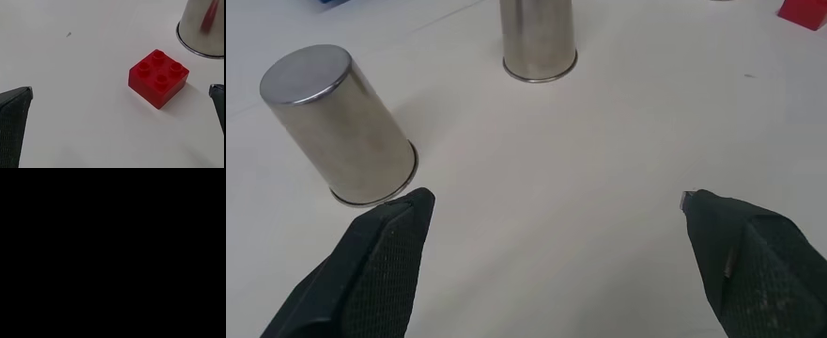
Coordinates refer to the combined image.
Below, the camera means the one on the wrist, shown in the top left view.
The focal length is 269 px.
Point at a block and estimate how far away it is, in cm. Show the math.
Location: (159, 78)
Edge pixels: (138, 61), (176, 92)
Size in the image = √((176 − 138)² + (92 − 61)²) = 49 px
Actual size ≈ 3.6 cm
Distance from the camera = focal length × actual size / size in the image = 269 × 3.6 / 49 = 19.8 cm
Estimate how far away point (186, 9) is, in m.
0.227
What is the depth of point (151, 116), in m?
0.191
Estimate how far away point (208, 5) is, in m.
0.202
